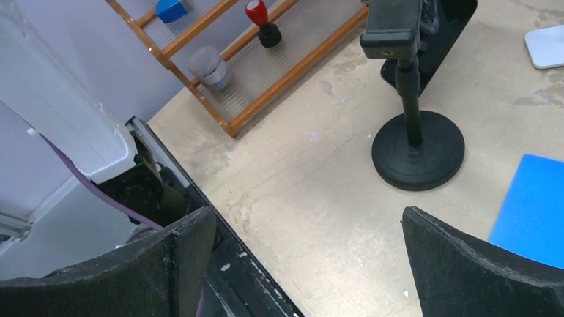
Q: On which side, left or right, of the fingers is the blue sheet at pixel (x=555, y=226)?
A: Right
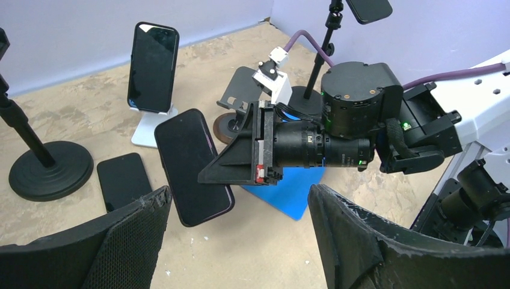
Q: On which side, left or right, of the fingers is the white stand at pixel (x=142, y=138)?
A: Left
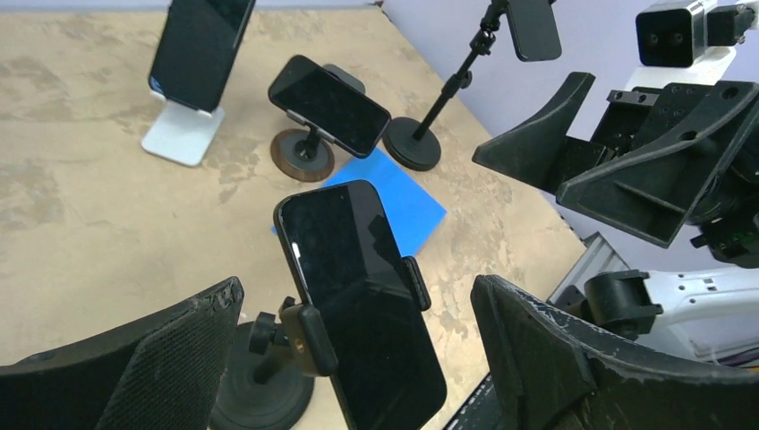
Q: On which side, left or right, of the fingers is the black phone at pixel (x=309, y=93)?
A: Left
